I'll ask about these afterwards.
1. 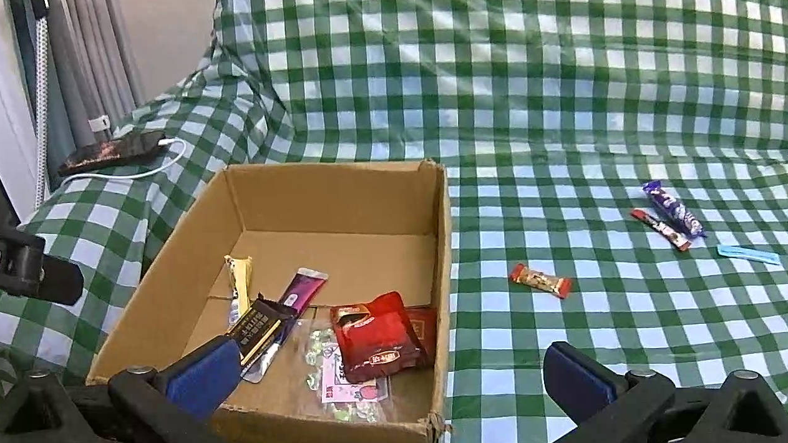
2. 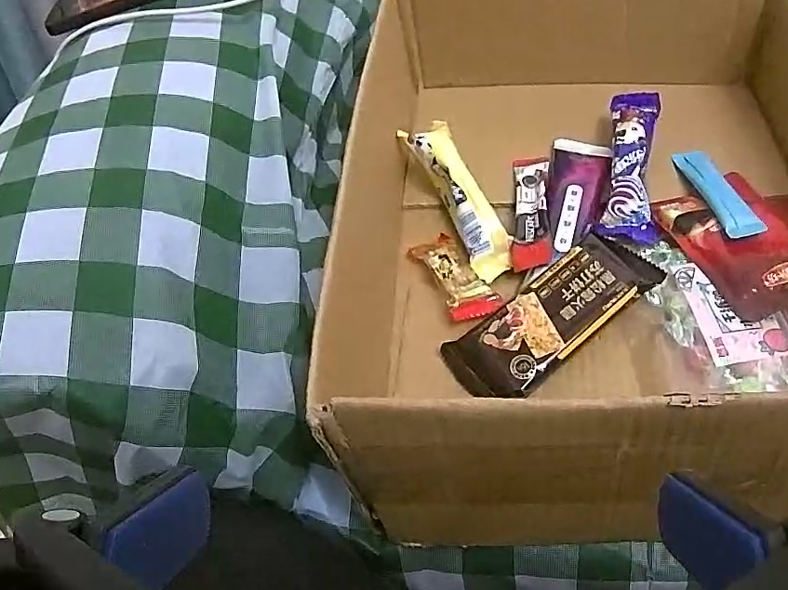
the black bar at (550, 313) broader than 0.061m No
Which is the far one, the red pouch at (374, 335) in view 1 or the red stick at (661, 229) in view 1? The red stick
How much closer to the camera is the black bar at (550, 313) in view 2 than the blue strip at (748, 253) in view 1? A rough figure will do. 0.17m
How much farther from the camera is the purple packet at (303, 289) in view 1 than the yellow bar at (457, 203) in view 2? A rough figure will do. 0.10m
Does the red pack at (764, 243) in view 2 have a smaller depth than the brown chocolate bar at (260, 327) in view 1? Yes
